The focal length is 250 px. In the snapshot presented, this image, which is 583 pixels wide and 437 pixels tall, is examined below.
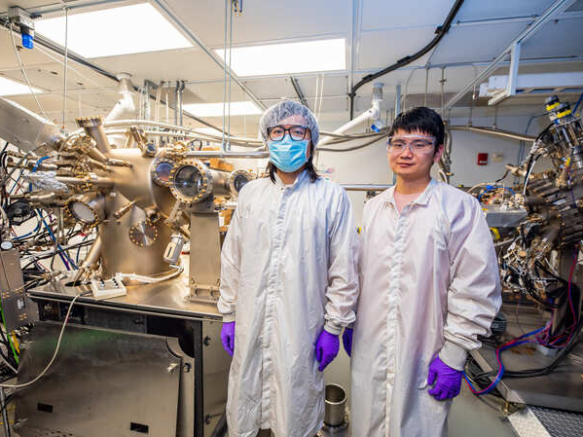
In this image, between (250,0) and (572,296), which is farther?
(572,296)

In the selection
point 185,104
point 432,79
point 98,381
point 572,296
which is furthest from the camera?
point 185,104

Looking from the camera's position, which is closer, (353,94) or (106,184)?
(106,184)

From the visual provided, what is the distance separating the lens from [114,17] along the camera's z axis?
5.33ft

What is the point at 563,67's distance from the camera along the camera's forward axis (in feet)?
7.49

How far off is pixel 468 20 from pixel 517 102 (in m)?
2.42

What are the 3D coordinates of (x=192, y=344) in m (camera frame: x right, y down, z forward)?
(-0.62, 0.78, 1.58)

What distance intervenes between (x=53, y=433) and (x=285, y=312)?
4.87 ft

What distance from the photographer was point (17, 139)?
4.55 ft

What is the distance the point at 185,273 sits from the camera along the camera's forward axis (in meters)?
1.84

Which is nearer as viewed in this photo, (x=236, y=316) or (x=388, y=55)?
(x=236, y=316)

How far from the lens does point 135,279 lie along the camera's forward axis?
155 cm

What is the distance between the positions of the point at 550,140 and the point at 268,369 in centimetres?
239

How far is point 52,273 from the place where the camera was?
1581 mm

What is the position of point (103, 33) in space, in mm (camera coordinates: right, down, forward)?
(-1312, -1293, 1787)

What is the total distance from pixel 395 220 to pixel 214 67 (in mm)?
2169

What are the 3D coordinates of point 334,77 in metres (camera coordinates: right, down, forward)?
(0.42, -1.37, 2.47)

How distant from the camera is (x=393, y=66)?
7.01 feet

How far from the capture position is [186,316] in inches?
47.2

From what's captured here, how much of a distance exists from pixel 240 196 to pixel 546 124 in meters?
4.87

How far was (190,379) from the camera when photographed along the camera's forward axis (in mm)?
1191

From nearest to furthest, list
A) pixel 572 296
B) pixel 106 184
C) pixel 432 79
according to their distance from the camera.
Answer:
pixel 106 184 < pixel 572 296 < pixel 432 79

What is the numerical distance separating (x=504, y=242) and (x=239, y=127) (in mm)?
3968
